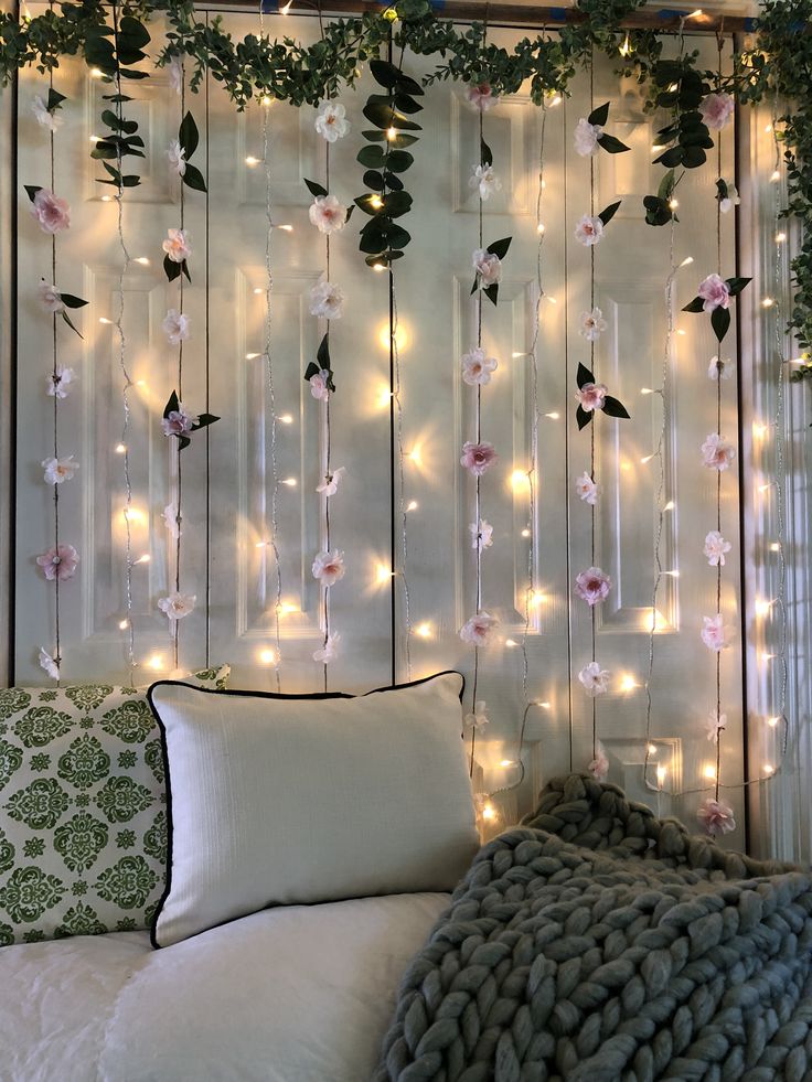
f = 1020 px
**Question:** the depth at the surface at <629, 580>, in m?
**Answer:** 2.01 m

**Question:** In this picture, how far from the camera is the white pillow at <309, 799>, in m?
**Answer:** 1.64 m

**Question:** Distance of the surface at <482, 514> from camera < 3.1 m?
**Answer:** Yes

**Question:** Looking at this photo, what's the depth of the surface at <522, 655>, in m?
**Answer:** 1.99 m

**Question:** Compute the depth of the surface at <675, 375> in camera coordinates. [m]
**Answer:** 2.02 m

